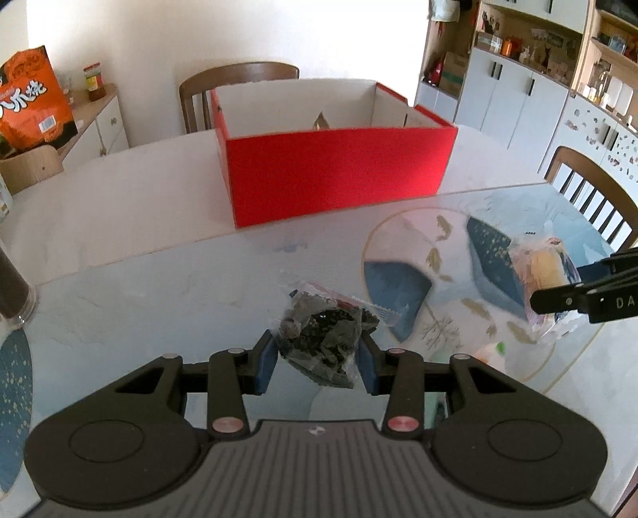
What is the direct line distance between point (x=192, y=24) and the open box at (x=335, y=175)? 95.6 cm
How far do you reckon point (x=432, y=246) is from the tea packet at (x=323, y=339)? 23.7 cm
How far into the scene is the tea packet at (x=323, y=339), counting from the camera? 12.7 cm
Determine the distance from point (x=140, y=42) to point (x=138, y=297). 101.6 cm
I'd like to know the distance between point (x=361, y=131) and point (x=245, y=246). 16.4 cm
